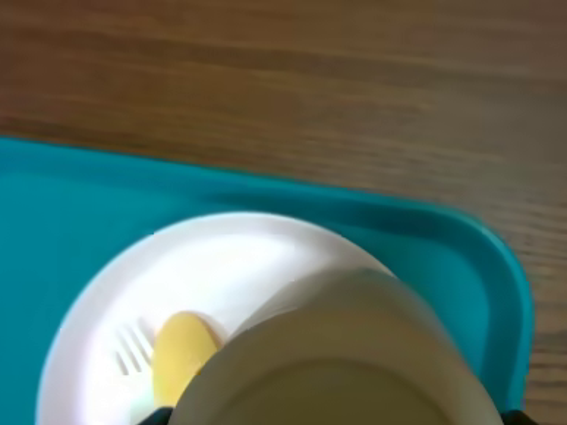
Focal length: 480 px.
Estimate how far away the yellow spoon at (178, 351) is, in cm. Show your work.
True size: about 3.8 cm
Edge pixels: (152, 386), (202, 321)
Apparent size = sqrt((202 - 152)^2 + (386 - 321)^2) = 82 px
Depth = focal length * true size / apparent size = 480 * 3.8 / 82 = 22.2 cm
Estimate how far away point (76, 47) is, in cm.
24.3
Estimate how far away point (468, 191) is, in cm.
22.0
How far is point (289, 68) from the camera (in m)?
0.231
